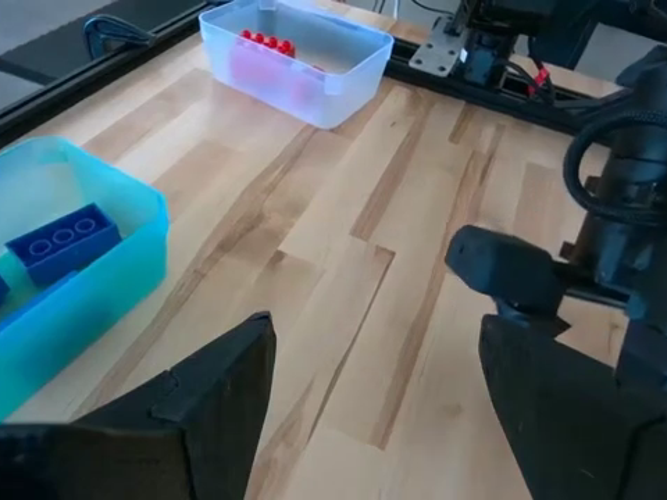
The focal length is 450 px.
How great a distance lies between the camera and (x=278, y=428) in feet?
0.880

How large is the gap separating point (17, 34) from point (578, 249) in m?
2.783

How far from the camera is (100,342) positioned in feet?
0.958

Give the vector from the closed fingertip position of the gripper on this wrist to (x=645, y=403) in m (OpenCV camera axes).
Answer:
(0.033, 0.002, -0.046)

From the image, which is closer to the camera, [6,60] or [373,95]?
[373,95]

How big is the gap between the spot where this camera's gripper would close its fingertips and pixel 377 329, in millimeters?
216

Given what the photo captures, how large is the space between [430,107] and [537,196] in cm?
16.7

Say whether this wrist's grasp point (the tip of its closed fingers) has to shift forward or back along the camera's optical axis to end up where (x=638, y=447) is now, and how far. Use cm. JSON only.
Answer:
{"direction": "back", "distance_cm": 5.2}

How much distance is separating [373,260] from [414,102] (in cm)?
25.5

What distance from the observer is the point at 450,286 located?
1.159ft

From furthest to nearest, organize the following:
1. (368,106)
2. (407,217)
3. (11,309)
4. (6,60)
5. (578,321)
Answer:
(6,60) > (368,106) > (407,217) > (578,321) > (11,309)

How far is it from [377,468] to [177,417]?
230 millimetres

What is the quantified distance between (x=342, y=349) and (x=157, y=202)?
0.513 feet

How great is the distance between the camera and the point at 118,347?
291mm

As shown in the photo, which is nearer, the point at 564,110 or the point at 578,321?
the point at 578,321

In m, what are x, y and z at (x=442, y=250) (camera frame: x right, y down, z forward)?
(0.092, 0.001, 0.379)

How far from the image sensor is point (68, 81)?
1.503 ft

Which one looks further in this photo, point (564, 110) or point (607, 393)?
point (564, 110)

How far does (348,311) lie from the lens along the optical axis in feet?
1.078

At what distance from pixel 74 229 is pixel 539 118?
1.612 ft

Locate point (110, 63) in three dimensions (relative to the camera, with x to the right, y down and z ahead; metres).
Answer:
(-0.241, -0.202, 0.487)

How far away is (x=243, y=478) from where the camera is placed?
8.3 cm

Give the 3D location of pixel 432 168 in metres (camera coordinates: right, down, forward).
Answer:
(0.099, -0.081, 0.450)

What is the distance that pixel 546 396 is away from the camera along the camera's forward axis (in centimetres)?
7.7

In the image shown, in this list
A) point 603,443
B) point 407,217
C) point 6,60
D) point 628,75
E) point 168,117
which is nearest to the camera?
point 603,443

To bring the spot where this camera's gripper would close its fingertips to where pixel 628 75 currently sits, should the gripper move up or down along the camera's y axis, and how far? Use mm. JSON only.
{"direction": "up", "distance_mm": 122}

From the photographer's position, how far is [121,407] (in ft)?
0.205
